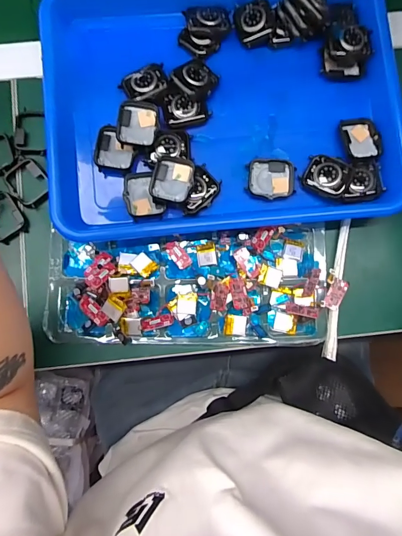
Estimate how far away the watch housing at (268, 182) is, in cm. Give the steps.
Edges: (247, 179), (294, 179)
True size: about 4.4 cm
Size in the image = 294 - 247 = 47 px
Focal length: about 370 px
Depth = focal length * true size / size in the image = 370 * 4.4 / 47 = 34.6 cm
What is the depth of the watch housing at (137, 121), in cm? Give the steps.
Edges: (137, 101), (137, 146)
True size: about 4.1 cm
Size in the image = 146 - 101 = 45 px
Depth = focal length * true size / size in the image = 370 * 4.1 / 45 = 33.7 cm
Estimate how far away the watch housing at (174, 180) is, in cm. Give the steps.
Edges: (172, 157), (172, 203)
True size: about 4.2 cm
Size in the image = 203 - 157 = 46 px
Depth = focal length * true size / size in the image = 370 * 4.2 / 46 = 33.8 cm
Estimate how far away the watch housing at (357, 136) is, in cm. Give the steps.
Edges: (341, 139), (381, 139)
True size: about 3.8 cm
Size in the image = 381 - 341 = 40 px
Depth = focal length * true size / size in the image = 370 * 3.8 / 40 = 35.1 cm
